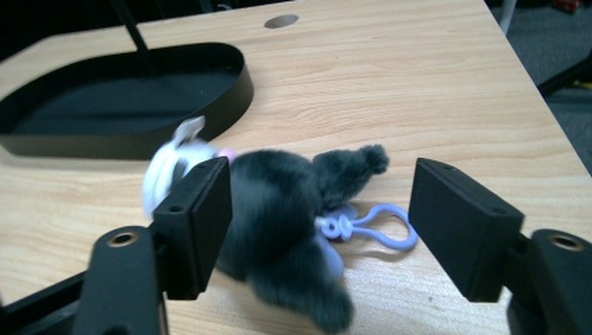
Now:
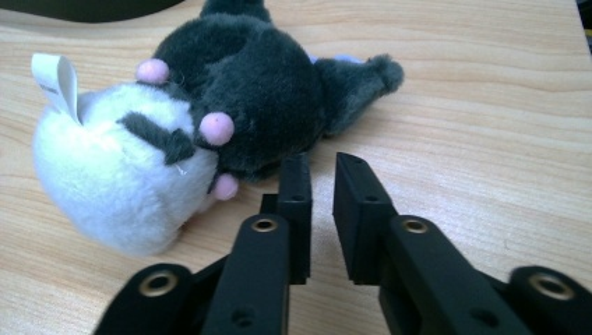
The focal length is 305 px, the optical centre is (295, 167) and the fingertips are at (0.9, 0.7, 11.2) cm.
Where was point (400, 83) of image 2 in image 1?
[386, 164]
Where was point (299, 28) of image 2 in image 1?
[312, 140]
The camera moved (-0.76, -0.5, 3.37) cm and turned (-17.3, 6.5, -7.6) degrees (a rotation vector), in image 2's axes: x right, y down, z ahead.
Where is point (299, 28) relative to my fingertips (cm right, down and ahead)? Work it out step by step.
Match in image 1: (312, 140)
Lens distortion: small, but the shift is too small to rely on once the turn is undone
Estimated depth ≈ 18.0 cm
Right of the camera = (x - centre x) · depth / focal length = (299 - 295) · 18.0 / 305 = 0.2 cm
Down from the camera = (y - centre y) · depth / focal length = (28 - 167) · 18.0 / 305 = -8.2 cm
Offset = (right, down, depth) - fingertips = (0.2, -8.2, 18.0) - (0.9, 0.7, 11.2) = (-0.7, -8.9, 6.8) cm
If I closed now, would that point be between the fingertips? no
